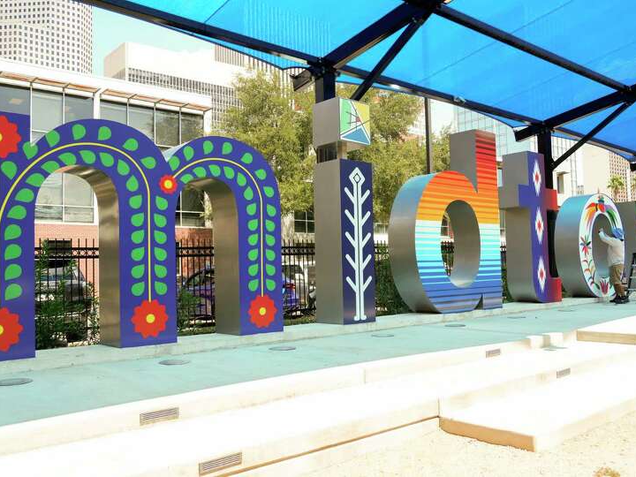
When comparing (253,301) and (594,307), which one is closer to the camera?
(253,301)

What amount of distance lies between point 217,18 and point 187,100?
2276 centimetres

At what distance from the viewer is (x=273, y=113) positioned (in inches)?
1176

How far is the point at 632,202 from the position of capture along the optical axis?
1710 cm

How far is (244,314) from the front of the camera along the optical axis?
902 centimetres

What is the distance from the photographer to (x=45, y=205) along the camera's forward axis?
2833 centimetres

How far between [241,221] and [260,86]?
21.5m

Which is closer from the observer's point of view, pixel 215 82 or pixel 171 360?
pixel 171 360

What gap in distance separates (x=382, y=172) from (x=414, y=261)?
18171mm

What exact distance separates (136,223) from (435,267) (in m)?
5.74

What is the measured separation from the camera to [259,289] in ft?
30.3

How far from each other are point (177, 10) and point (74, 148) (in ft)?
8.31

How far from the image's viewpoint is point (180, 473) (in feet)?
12.5

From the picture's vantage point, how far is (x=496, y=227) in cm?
1310

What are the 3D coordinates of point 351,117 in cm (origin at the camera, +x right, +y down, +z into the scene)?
(54, -196, 1017)

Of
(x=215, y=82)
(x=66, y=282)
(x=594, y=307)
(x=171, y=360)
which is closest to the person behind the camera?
(x=171, y=360)

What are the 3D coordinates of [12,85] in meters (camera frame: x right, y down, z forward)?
(-12.96, -6.52, 27.42)

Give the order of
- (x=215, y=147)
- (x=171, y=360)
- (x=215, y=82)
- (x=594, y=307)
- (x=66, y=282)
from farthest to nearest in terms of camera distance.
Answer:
(x=215, y=82) → (x=594, y=307) → (x=66, y=282) → (x=215, y=147) → (x=171, y=360)

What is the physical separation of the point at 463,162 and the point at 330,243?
4.33 meters

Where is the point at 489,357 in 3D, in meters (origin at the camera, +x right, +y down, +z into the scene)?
(2.14, 1.48, 7.72)

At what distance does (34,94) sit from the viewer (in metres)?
27.9

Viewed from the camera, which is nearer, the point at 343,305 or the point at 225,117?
the point at 343,305

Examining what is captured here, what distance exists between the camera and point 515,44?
1144 centimetres
